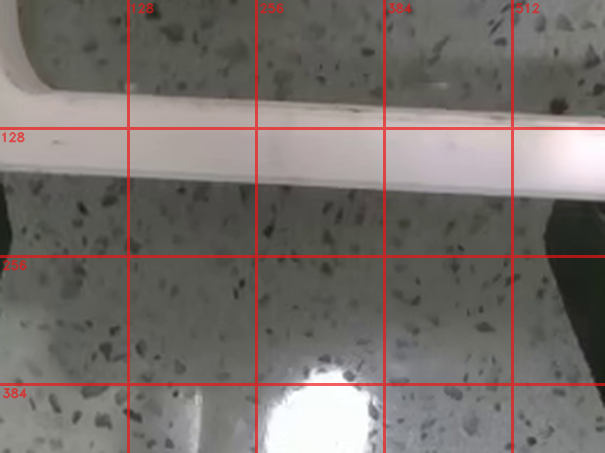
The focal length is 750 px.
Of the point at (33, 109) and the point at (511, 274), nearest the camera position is the point at (33, 109).
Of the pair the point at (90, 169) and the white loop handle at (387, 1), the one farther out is the white loop handle at (387, 1).
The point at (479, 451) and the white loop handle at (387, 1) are 3.6 inches apart.
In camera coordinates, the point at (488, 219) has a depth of 5.8 inches.
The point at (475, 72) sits 5.6 inches from the camera.
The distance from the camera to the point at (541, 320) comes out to 6.0 inches.
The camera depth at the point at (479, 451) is 6.2 inches.
